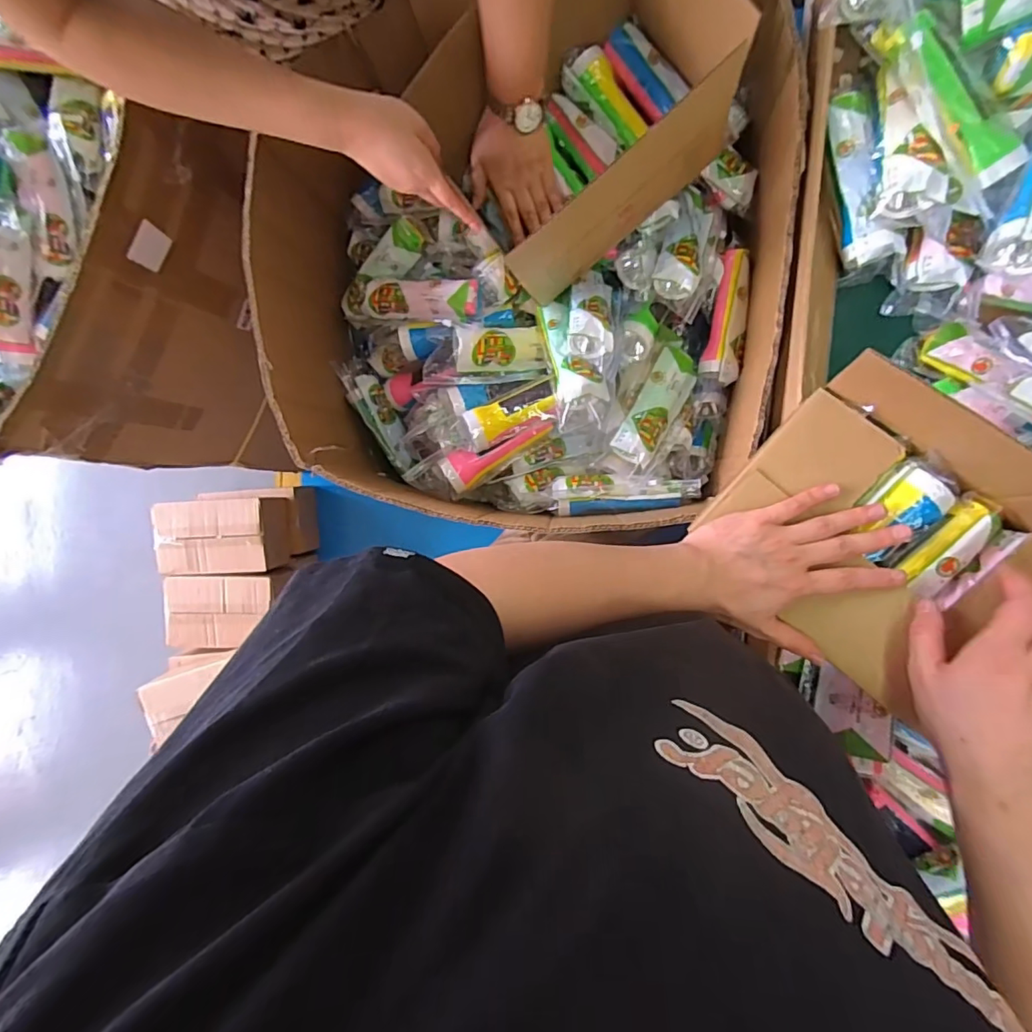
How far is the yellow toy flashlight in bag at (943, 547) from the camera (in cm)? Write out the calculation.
Edge pixels: (989, 506), (910, 590)
Physical size ≈ 9.3 cm
Size in the image = √((989 - 910)² + (590 - 506)²) = 115 px
Focal length ≈ 530 px
Distance from the camera = focal length · physical size / size in the image = 530 · 9.3 / 115 = 42.9 cm
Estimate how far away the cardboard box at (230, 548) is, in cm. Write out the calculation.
Edge pixels: (154, 540), (291, 535)
Physical size ≈ 32.6 cm
Size in the image = √((291 - 154)² + (540 - 535)²) = 137 px
Distance from the camera = focal length · physical size / size in the image = 530 · 32.6 / 137 = 126.1 cm
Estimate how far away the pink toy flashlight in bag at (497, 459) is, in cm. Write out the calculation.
Edge pixels: (443, 478), (555, 422)
Physical size ≈ 16.4 cm
Size in the image = √((555 - 443)² + (478 - 422)²) = 125 px
Distance from the camera = focal length · physical size / size in the image = 530 · 16.4 / 125 = 69.5 cm
